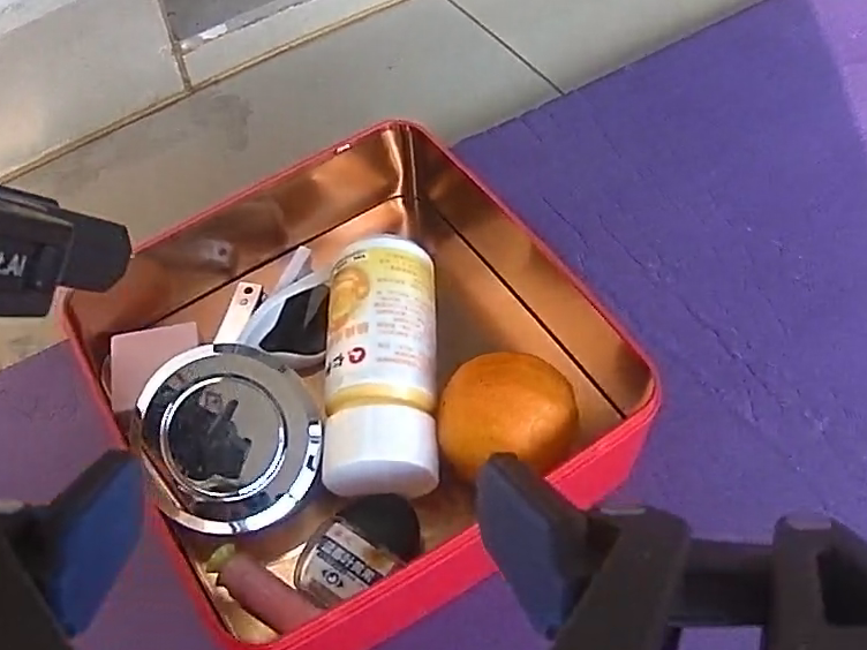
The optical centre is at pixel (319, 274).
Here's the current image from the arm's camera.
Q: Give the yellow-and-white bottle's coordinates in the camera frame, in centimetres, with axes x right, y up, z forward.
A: [2.7, -0.7, 35.1]
